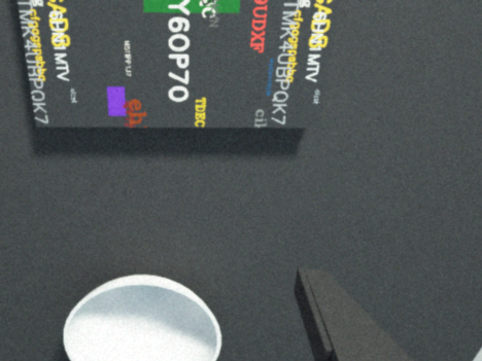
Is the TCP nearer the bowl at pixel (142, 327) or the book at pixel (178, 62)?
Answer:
the book
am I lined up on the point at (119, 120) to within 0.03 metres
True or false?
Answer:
false
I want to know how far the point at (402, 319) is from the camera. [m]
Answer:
0.463 metres
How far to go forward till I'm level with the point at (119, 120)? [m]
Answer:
0.223 metres
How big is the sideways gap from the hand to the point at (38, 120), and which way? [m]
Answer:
0.097 metres left
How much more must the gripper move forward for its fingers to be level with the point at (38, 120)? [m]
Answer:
0.222 metres
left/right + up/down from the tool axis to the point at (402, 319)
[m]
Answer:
0.228 metres right and 0.250 metres down
